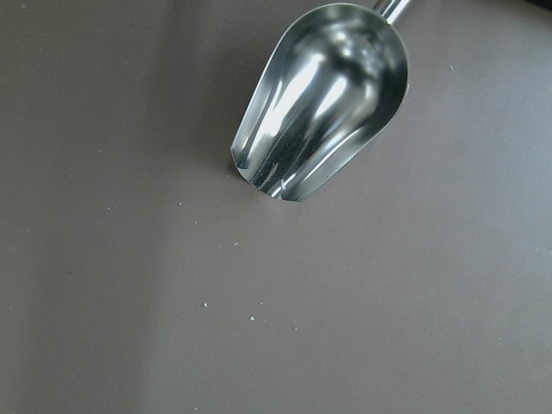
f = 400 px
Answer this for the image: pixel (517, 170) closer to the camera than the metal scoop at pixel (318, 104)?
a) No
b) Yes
a
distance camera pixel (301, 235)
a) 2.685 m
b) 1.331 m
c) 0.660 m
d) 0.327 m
d
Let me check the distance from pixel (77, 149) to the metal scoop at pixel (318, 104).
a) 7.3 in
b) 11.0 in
a
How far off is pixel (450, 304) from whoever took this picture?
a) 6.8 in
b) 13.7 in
b
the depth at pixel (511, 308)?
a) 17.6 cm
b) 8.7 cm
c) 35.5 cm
c
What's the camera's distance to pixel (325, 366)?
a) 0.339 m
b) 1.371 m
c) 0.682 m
a
